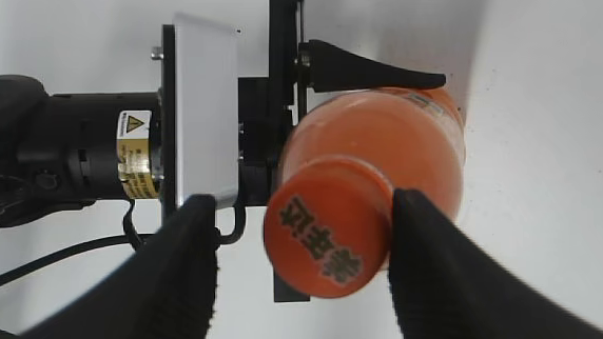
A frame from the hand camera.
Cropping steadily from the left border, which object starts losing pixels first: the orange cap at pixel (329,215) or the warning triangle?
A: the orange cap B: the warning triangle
B: the warning triangle
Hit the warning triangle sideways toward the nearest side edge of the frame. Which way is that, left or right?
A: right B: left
B: left
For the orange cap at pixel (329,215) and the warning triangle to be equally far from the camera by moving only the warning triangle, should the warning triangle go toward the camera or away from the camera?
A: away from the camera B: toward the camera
B: toward the camera
